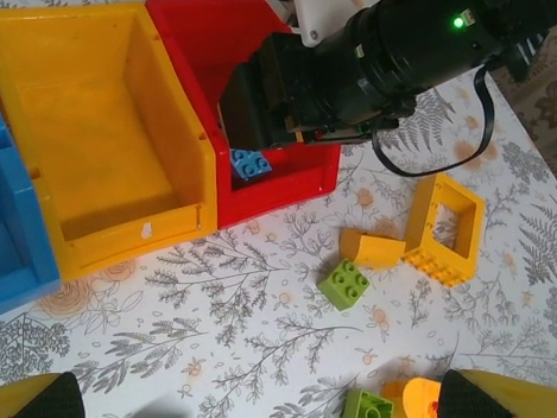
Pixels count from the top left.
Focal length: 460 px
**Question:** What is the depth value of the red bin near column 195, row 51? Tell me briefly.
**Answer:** Looks like 41.4 cm.

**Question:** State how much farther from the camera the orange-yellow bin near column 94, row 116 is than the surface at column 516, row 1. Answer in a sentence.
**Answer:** It's 18.4 cm deeper.

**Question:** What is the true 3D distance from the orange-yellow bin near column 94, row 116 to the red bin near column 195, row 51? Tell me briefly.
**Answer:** ~10.7 cm

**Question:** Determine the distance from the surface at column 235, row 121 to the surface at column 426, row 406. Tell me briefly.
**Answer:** 26.5 cm or so.

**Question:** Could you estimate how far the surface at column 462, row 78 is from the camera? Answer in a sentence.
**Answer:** It's roughly 62.5 cm from the lens.

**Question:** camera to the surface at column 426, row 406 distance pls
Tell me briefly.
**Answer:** Roughly 36.6 cm from the viewpoint.

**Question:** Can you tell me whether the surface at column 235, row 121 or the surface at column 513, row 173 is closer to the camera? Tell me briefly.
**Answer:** The surface at column 235, row 121, it seems.

